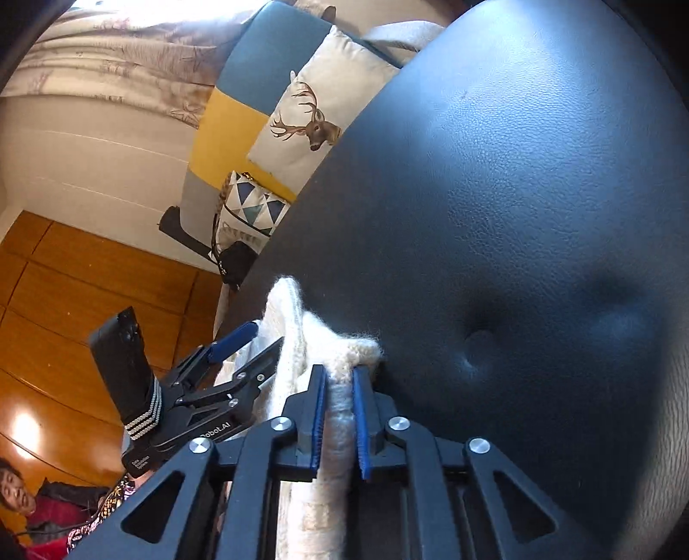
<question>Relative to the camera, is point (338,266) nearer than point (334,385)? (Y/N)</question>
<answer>N</answer>
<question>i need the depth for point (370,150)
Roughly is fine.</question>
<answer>roughly 223 mm</answer>
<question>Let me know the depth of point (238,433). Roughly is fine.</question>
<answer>roughly 149 mm</answer>
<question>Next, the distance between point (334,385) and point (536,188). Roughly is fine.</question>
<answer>roughly 125 mm</answer>
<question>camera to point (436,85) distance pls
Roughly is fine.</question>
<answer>roughly 154 mm</answer>
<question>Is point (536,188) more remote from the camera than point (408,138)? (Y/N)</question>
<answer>N</answer>
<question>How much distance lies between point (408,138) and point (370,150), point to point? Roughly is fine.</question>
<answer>roughly 59 mm</answer>
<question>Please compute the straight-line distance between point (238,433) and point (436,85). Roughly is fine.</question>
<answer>roughly 303 mm</answer>
